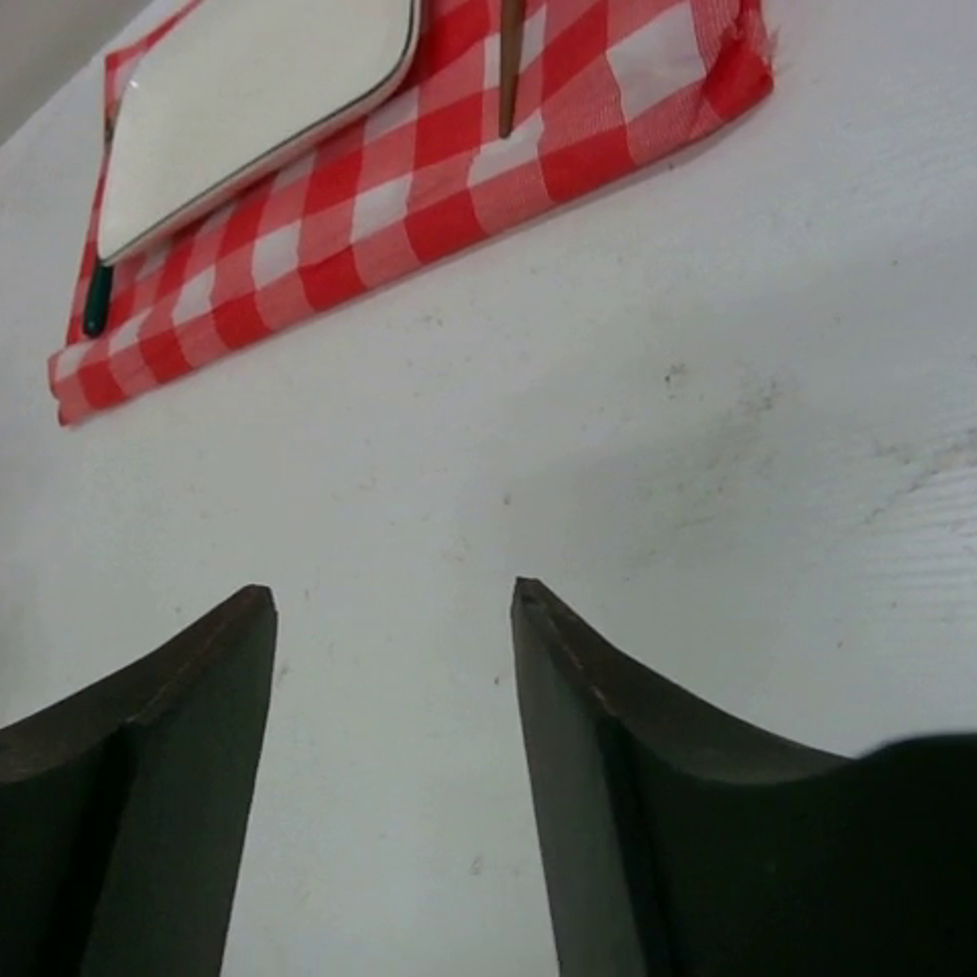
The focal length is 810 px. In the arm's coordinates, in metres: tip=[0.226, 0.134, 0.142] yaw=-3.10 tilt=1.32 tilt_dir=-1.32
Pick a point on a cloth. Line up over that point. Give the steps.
Cloth: pixel (627, 80)
Spot straight below the gripper: (672, 674)
Offset right in the picture ≈ 0.023 m (measured parallel to the ground, though from here the point appears left of the landing spot)
Offset up in the picture ≈ 0.194 m
Picture right, in the arm's axes = (cos(yaw), sin(yaw)) = (cos(-3.10), sin(-3.10)) = (-0.999, -0.042)
Picture up, in the arm's axes = (-sin(yaw), cos(yaw)) = (0.042, -0.999)
Move = offset right × picture right + offset up × picture up = 0.023 × (-0.999, -0.042) + 0.194 × (0.042, -0.999) = (-0.015, -0.195) m
New position = tip + move = (0.226, 0.134) + (-0.015, -0.195) = (0.211, -0.061) m
Length of the move = √((-0.015)² + (-0.195)²) = 0.196 m
Lined up already (within 0.02 m)? 0.196 ≥ 0.02, so no
